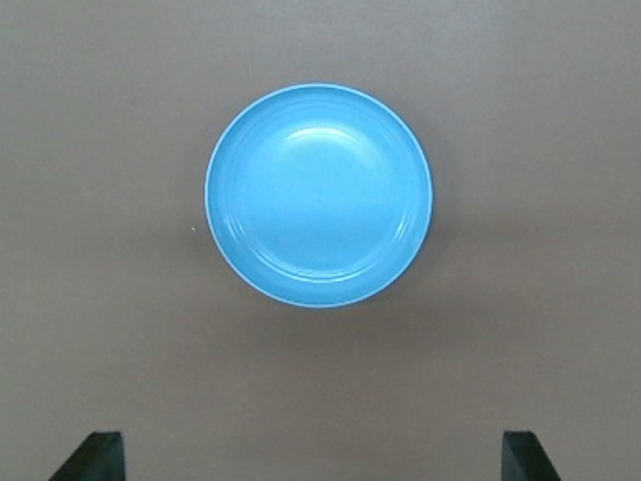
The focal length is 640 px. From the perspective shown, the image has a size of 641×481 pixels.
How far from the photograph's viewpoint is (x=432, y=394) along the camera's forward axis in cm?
61.5

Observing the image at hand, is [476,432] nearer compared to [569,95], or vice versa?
[569,95]

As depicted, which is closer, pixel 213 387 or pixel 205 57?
pixel 205 57

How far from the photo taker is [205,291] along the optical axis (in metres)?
0.61

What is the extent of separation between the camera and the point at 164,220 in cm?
59.4

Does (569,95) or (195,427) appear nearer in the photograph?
(569,95)

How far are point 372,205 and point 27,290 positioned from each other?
0.33m

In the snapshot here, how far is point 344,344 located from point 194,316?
0.471ft

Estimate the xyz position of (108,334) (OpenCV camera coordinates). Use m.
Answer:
(-0.200, 0.088, 0.623)

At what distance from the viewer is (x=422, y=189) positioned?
0.55 m

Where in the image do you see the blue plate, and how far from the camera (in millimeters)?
(319, 192), 572 millimeters

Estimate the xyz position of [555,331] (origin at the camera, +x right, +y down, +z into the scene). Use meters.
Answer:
(0.221, 0.085, 0.593)

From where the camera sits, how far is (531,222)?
0.57 metres

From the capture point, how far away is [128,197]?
591 millimetres

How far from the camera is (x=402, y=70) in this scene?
21.65 inches

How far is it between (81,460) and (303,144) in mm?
444

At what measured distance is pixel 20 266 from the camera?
0.61 metres

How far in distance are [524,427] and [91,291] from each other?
431mm
